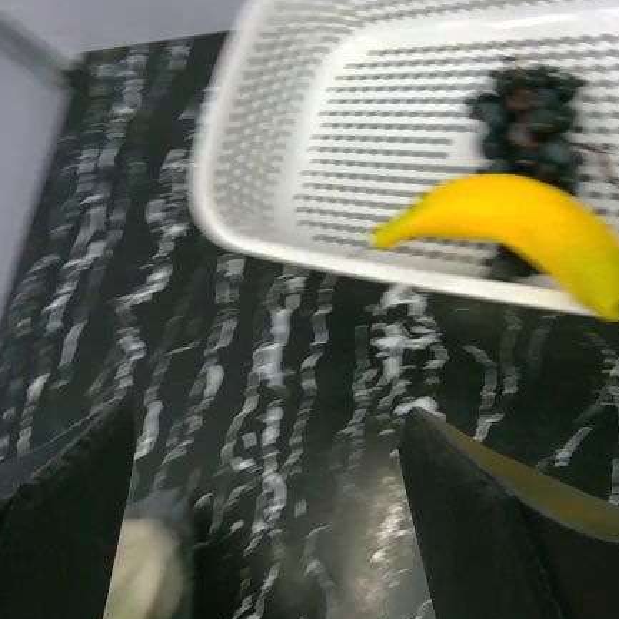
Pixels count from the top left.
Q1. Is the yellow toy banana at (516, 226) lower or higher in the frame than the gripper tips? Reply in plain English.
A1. The yellow toy banana at (516, 226) is higher in the frame.

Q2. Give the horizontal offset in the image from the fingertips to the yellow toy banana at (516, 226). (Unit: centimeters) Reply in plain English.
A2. Measured sideways from the fingers, the position of the yellow toy banana at (516, 226) is 13.3 cm right.

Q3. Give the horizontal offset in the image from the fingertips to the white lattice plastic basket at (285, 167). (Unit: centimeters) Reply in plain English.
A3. Measured sideways from the fingers, the position of the white lattice plastic basket at (285, 167) is 1.7 cm right.

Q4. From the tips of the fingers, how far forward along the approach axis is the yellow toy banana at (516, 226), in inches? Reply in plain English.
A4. The remaining forward travel before the fingers are even with the yellow toy banana at (516, 226) is 6.1 in.

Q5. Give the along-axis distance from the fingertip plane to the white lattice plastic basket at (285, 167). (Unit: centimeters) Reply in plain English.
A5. The remaining forward travel before the fingers are even with the white lattice plastic basket at (285, 167) is 33.4 cm.

